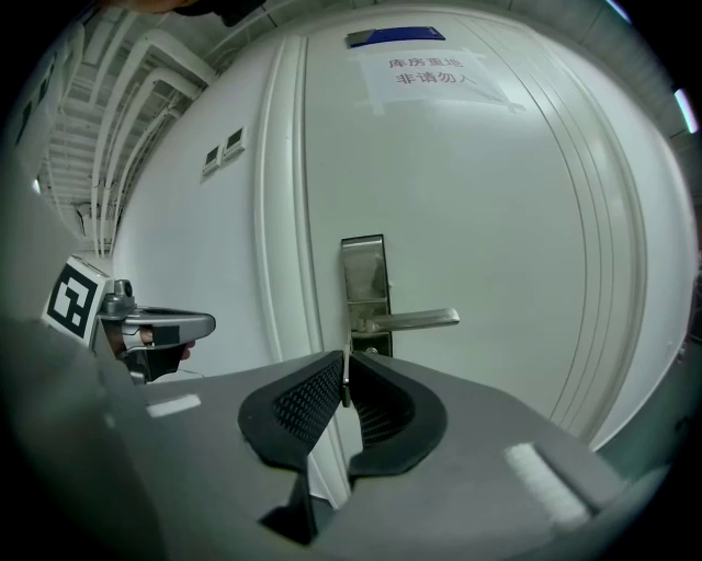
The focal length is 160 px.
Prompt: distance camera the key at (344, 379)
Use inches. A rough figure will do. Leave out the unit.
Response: 4

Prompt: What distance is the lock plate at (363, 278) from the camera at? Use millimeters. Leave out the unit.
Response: 256

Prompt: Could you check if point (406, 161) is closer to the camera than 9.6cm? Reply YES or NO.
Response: NO

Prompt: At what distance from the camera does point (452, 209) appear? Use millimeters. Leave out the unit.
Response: 221

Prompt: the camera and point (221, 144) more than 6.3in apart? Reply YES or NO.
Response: YES

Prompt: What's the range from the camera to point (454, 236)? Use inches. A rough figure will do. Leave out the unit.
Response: 9

